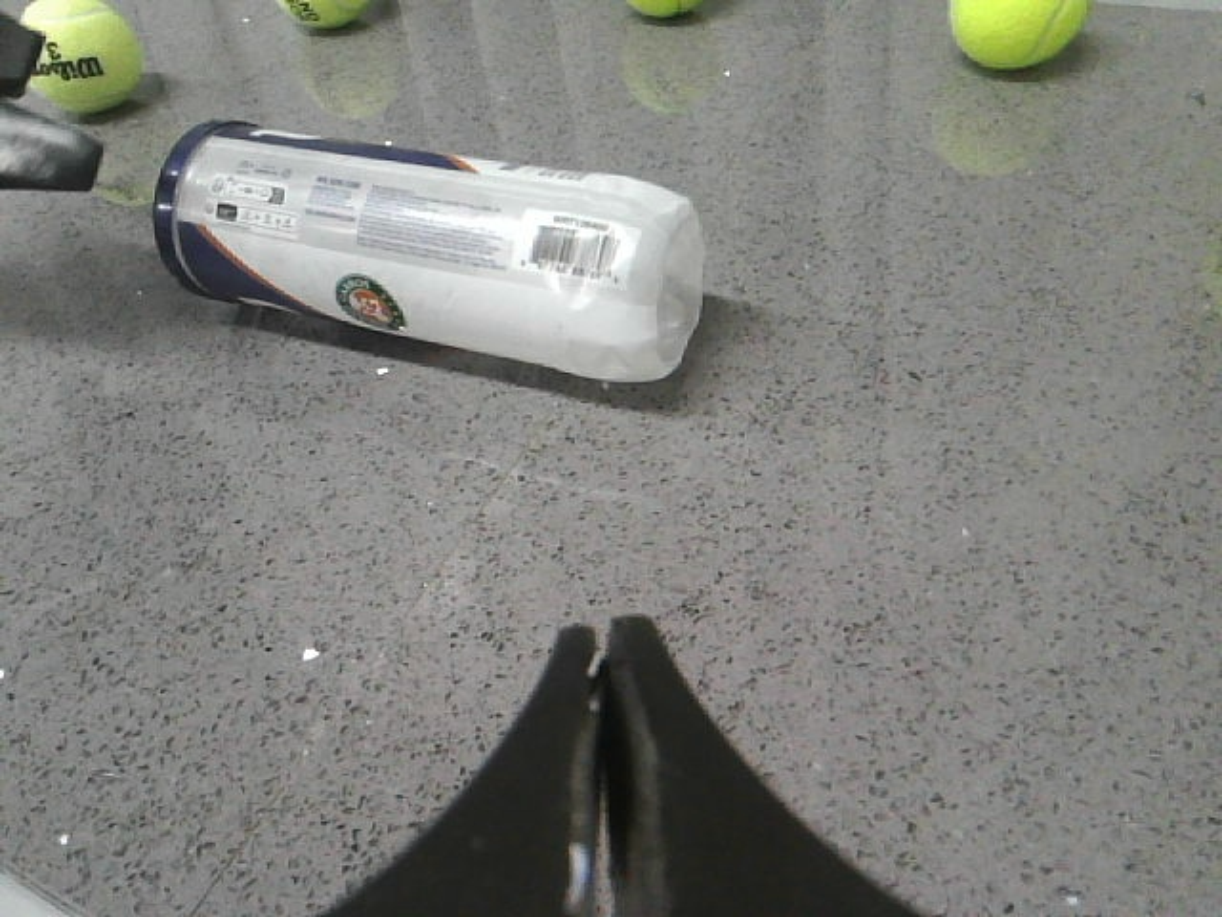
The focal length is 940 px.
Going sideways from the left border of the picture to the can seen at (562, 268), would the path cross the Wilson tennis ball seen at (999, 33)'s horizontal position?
no
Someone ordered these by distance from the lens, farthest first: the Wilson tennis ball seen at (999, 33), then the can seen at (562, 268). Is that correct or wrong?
correct
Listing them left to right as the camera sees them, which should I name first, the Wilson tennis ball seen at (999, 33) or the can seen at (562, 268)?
the can
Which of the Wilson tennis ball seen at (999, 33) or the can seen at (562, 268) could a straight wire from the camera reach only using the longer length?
the Wilson tennis ball
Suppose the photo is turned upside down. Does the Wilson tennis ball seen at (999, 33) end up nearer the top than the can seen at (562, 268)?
no
